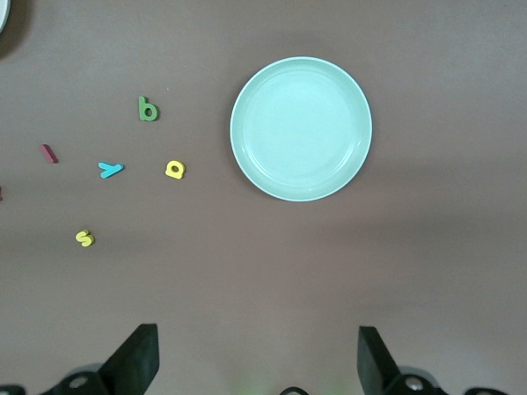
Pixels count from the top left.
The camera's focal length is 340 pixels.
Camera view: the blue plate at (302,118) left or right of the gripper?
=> right
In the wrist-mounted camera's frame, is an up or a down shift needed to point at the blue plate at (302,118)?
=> up
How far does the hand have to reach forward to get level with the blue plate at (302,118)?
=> about 13.5 inches
